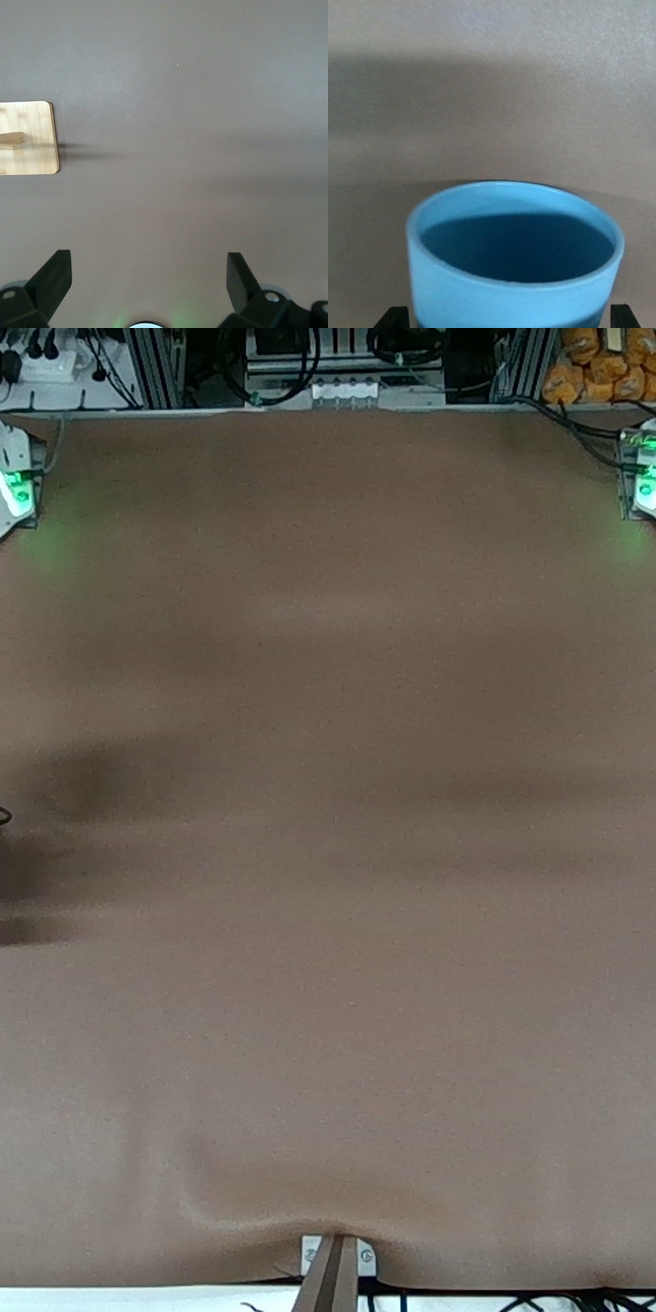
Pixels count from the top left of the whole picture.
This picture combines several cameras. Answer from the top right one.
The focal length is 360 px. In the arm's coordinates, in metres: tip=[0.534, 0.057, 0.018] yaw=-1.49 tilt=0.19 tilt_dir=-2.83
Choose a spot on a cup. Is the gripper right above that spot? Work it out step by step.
Cup: at (513, 304)
Where the gripper would land: (510, 314)
Error right in the image ~ 0.002 m
Error up in the image ~ 0.036 m
Image right, in the arm's axes = (cos(yaw), sin(yaw)) = (cos(-1.49), sin(-1.49)) = (0.081, -0.997)
Image up, in the arm's axes = (-sin(yaw), cos(yaw)) = (0.997, 0.081)
Move = error right * image right + error up * image up = 0.002 * (0.081, -0.997) + 0.036 * (0.997, 0.081) = (0.036, 0.001) m
Goal = tip + move = (0.534, 0.057) + (0.036, 0.001) = (0.570, 0.058) m
Distance to move = sqrt(0.036**2 + 0.001**2) = 0.036 m
Lined up (within 0.02 m)? 0.036 >= 0.02, so no
